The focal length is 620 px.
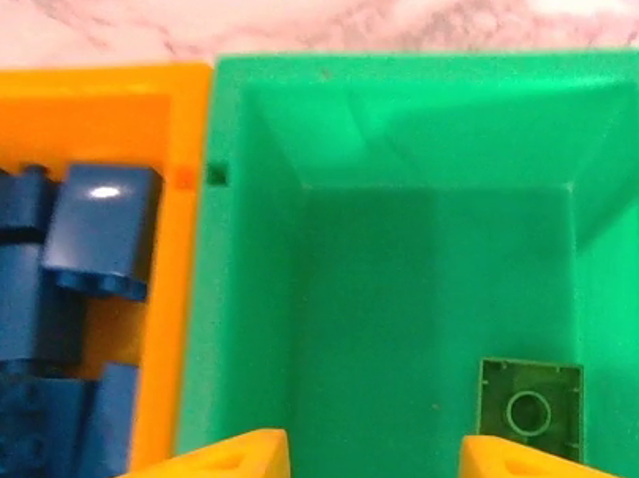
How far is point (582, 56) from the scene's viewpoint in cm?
15.2

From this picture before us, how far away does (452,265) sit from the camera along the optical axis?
0.723ft

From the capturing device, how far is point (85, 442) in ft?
0.643

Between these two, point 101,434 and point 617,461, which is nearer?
point 617,461

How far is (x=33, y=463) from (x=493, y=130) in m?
0.164

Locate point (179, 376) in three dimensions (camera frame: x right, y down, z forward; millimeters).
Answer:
(-33, 32, 150)

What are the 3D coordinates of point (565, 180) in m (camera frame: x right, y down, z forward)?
(0.088, -0.021, 0.215)

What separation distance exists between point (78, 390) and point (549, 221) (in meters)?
0.168

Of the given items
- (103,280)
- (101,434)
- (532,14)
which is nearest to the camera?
(101,434)

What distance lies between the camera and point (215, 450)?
0.085 meters

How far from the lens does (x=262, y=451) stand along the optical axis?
0.083 metres

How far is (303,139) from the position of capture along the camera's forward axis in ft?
0.639

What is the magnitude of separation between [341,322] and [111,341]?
0.086 meters

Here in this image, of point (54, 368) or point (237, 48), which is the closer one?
point (54, 368)

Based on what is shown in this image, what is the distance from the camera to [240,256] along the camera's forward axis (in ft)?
0.521

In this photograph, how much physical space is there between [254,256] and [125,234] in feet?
0.204

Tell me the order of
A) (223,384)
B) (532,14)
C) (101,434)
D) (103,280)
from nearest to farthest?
(223,384), (101,434), (103,280), (532,14)

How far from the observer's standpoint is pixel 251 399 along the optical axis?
6.64 inches

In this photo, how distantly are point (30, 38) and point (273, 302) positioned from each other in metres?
0.182

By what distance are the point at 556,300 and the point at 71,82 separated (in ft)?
0.552

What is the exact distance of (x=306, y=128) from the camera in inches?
7.34

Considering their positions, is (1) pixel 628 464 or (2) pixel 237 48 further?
(2) pixel 237 48

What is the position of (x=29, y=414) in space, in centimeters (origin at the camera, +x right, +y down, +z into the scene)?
(-8.5, 5.2, 19.1)
